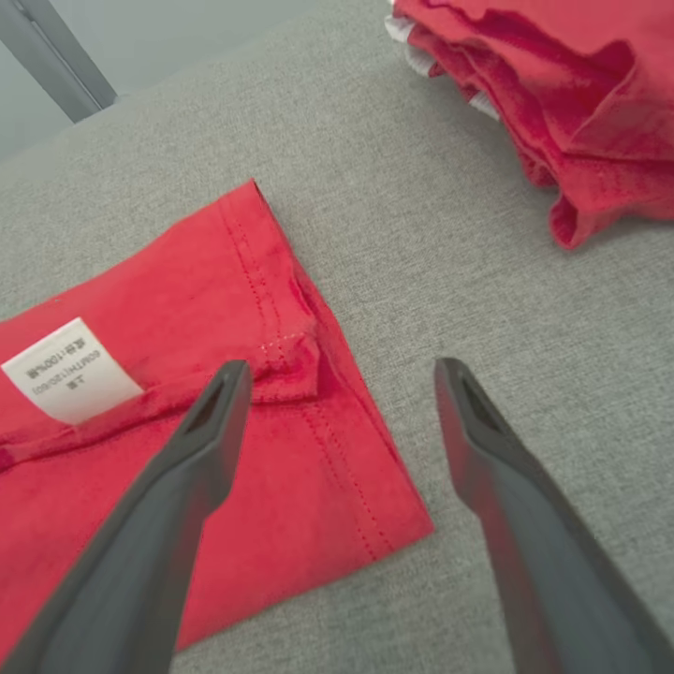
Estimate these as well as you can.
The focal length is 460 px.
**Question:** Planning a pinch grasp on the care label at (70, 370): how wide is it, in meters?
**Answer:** A grasp on the care label at (70, 370) requires a jaw opening of about 0.027 meters.

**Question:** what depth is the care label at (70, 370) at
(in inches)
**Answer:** The distance between the lens and the care label at (70, 370) is 5.4 inches.

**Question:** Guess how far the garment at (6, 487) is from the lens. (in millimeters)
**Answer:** The z-distance from the camera to the garment at (6, 487) is 162 millimeters.

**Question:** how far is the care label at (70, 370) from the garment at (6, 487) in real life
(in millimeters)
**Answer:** The real-world distance between the garment at (6, 487) and the care label at (70, 370) is approximately 63 millimeters.

